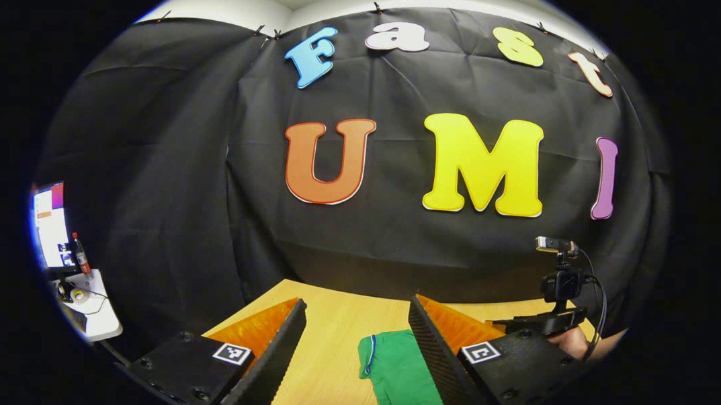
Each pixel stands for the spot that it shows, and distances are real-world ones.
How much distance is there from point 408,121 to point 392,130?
58 mm

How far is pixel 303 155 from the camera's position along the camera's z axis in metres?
0.663

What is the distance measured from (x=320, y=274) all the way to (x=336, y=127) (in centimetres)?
53.7

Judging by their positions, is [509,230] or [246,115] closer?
[509,230]

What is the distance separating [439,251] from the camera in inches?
21.14

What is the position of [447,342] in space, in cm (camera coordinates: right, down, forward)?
(4.2, 7.7, 7.7)

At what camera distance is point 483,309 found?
0.506 metres

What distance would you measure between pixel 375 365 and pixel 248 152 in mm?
804

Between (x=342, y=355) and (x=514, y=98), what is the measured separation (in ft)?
2.964

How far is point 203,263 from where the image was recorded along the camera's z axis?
23.25 inches

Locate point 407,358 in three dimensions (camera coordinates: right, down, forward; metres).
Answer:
(0.103, 0.387, 0.342)

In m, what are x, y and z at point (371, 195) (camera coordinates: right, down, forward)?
(0.032, -0.021, 0.592)

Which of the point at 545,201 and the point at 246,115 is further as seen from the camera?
the point at 246,115

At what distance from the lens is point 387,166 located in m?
0.580

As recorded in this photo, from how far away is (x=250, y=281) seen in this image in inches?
29.06

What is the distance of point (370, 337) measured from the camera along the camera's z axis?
42.2 centimetres

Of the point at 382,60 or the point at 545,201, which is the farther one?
the point at 382,60

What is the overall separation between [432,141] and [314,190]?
383mm

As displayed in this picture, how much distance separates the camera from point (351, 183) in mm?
611

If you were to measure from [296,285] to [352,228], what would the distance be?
32.2cm

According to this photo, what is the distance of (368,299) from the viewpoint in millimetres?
612
